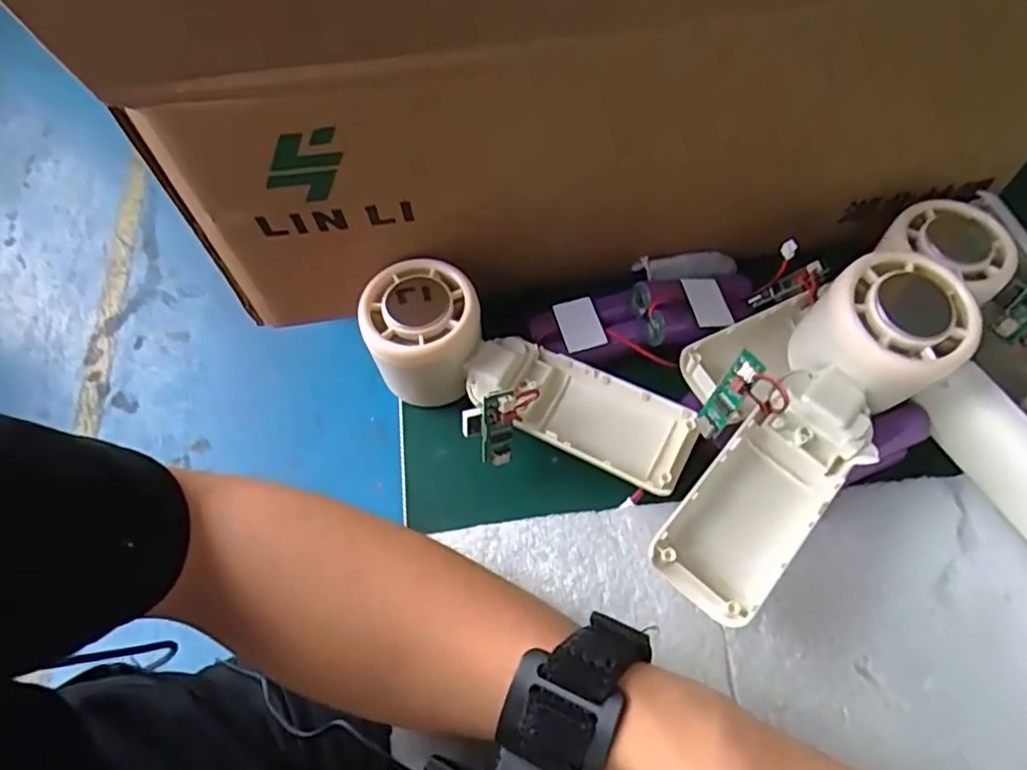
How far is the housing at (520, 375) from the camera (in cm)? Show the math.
Opposite edges: (359, 299), (673, 490)
Real span: about 17.1 cm
Span in the image = sqrt((673 - 359)^2 + (490 - 299)^2) = 368 px
Focal length: about 650 px
Depth = focal length * real span / span in the image = 650 * 17.1 / 368 = 30.2 cm
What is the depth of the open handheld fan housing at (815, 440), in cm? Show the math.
Opposite edges: (914, 252), (652, 565)
Real span: about 16.6 cm
Span in the image = sqrt((914 - 652)^2 + (565 - 252)^2) = 408 px
Depth = focal length * real span / span in the image = 650 * 16.6 / 408 = 26.4 cm
